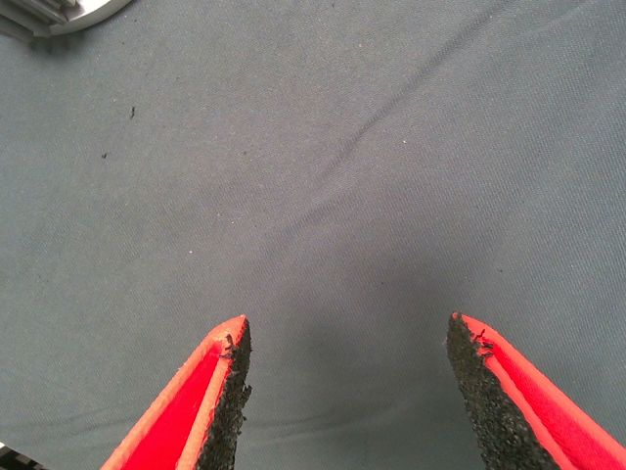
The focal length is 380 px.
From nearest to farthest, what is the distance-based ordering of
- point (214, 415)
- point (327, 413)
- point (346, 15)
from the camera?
1. point (214, 415)
2. point (346, 15)
3. point (327, 413)

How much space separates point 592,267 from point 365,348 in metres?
0.101

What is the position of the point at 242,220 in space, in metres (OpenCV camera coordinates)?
(-0.031, -0.009, 0.162)

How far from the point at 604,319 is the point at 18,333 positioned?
0.860 ft

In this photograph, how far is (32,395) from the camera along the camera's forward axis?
0.579ft

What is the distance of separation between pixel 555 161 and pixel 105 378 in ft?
0.719

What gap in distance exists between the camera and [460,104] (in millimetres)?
151

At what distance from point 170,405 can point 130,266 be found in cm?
11.9

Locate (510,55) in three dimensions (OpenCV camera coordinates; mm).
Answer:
(77, -74, 148)

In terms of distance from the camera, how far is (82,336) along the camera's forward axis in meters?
0.172

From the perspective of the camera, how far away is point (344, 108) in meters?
0.154

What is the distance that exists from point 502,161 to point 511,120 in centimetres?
1.6

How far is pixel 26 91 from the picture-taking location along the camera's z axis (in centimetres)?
15.9

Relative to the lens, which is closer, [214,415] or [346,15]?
[214,415]

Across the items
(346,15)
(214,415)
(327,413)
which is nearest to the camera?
(214,415)

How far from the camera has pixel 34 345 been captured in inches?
6.83

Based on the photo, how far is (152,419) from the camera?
0.200 ft

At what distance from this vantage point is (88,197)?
0.163 metres

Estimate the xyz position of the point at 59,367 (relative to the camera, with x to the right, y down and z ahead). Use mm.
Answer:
(-120, 59, 174)

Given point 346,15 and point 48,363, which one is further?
point 48,363

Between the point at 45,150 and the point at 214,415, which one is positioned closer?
the point at 214,415

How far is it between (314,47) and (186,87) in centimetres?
5.5

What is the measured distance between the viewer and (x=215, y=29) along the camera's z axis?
152 millimetres
